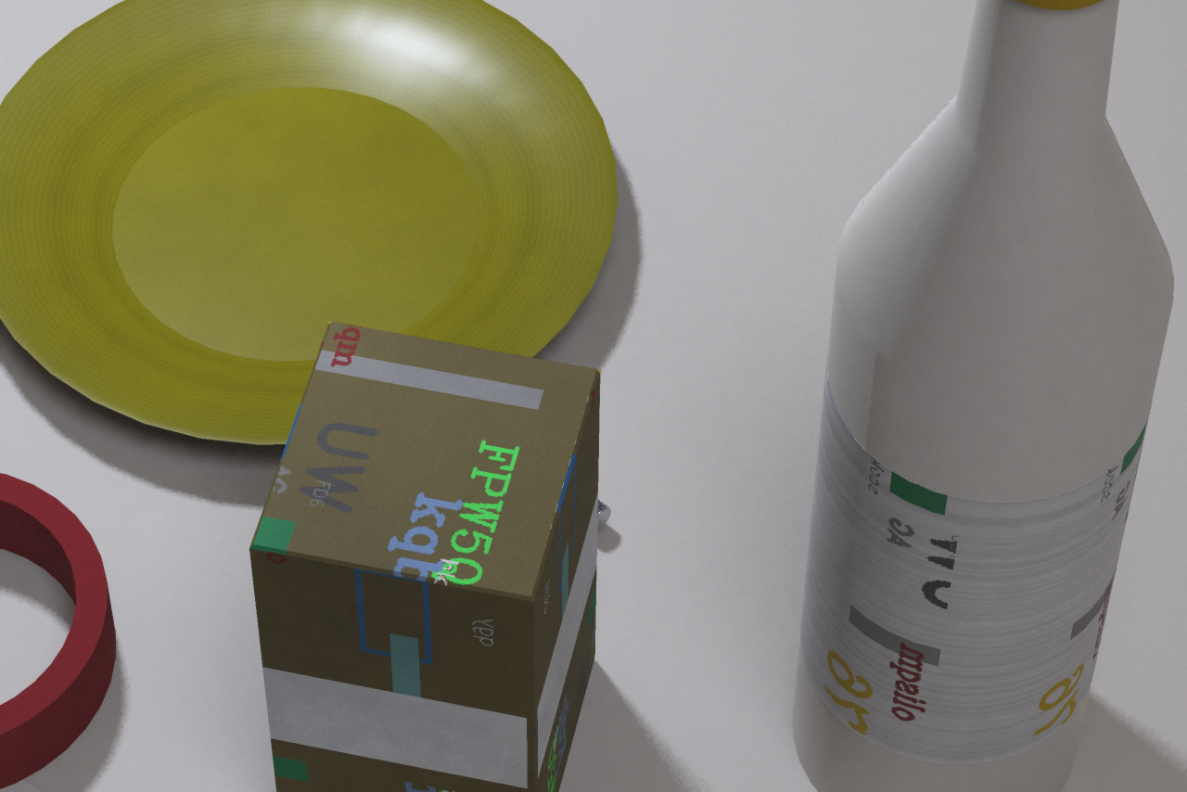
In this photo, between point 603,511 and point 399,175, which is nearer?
point 603,511

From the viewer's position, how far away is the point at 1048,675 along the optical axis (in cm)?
86.3

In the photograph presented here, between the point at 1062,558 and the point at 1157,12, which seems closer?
the point at 1062,558

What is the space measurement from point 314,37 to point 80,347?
0.141 m

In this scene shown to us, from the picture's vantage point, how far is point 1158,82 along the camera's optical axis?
42.88 inches

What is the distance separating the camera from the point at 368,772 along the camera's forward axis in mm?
886

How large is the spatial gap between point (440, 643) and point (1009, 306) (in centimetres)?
16.5

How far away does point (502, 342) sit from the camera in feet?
3.287

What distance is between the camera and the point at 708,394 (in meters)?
1.010

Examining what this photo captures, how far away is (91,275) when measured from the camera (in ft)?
3.363

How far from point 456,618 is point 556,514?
3.4cm

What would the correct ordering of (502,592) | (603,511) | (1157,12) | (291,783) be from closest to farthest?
(502,592) → (291,783) → (603,511) → (1157,12)

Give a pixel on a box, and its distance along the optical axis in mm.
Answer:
[429, 568], 817 mm

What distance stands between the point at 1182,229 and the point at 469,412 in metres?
0.295

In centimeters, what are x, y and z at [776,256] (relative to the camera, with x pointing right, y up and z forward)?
(5.4, 4.1, 104.3)

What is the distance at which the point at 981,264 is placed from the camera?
2.483 ft

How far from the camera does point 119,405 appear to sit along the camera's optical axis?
982 millimetres

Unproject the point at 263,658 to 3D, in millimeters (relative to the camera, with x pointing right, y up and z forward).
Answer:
(-80, -64, 856)
